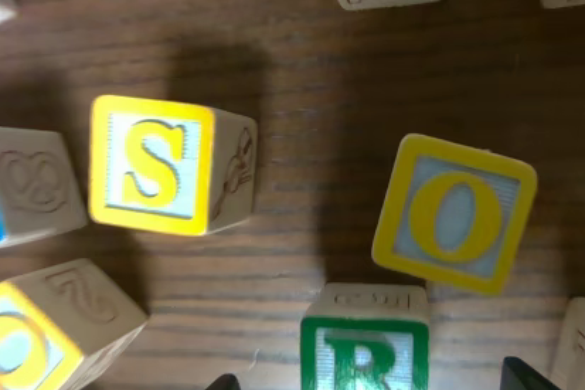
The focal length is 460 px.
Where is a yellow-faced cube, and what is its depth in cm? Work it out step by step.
Pixel: (462, 190)
Opposite edges: (387, 196), (522, 233)
Span in pixels = sqrt((522 - 387)^2 + (233 - 196)^2) = 140 px
Physical span ≈ 3.0 cm
Distance from the camera = focal length * physical span / span in pixels = 460 * 3.0 / 140 = 9.9 cm
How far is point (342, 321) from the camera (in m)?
0.106
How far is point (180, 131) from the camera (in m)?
0.104
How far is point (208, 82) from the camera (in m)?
0.132
